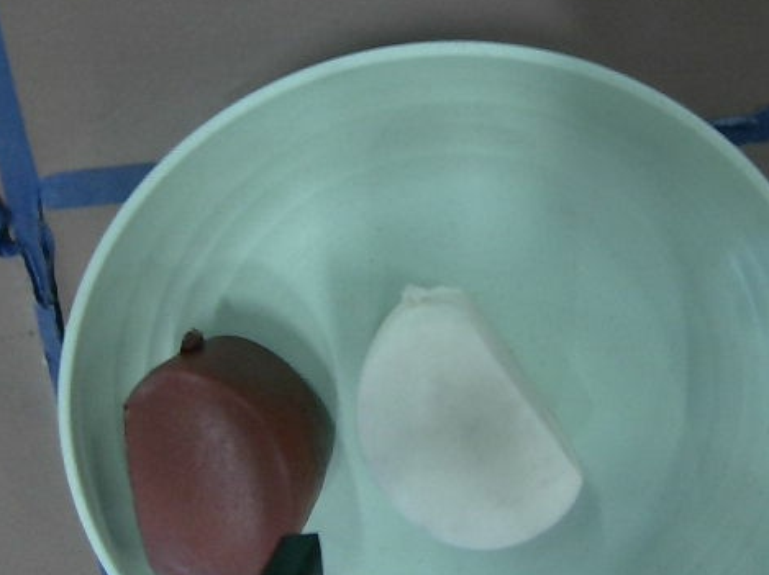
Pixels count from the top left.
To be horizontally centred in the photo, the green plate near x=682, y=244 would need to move left.
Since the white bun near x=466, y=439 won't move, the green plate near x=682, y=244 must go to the left in the image to meet it.
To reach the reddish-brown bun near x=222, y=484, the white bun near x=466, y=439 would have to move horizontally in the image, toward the left.
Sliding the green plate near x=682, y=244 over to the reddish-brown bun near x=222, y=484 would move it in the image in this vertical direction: down.
